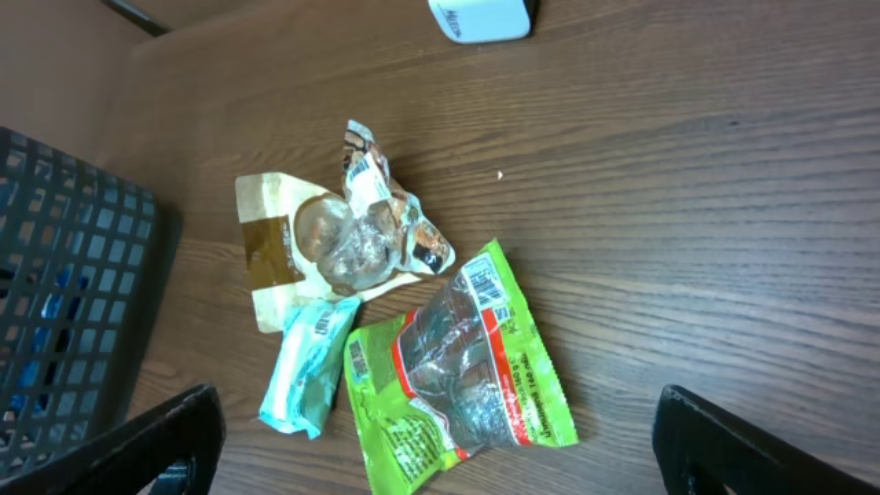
From the end effector fingertips to the pale green packet located at (450, 376) it is 224 millimetres.
